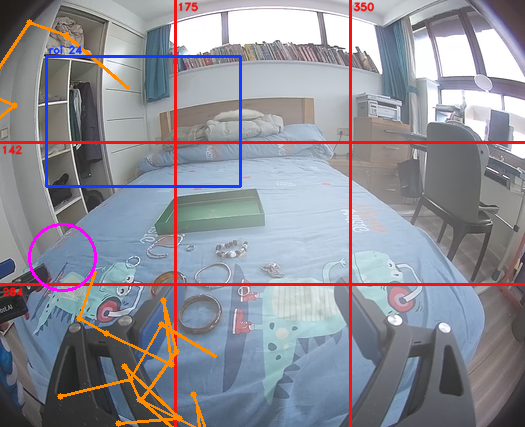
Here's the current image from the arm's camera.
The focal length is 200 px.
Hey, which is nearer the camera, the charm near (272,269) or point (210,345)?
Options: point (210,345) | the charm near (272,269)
point (210,345)
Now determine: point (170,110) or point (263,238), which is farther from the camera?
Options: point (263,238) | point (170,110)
point (170,110)
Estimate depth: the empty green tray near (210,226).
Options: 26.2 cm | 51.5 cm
51.5 cm
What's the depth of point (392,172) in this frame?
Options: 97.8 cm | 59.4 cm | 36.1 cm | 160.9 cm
160.9 cm
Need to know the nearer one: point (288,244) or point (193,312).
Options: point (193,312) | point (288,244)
point (193,312)
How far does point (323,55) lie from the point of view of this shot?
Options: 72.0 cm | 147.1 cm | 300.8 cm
147.1 cm
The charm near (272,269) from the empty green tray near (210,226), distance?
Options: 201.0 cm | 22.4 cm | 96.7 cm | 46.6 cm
22.4 cm
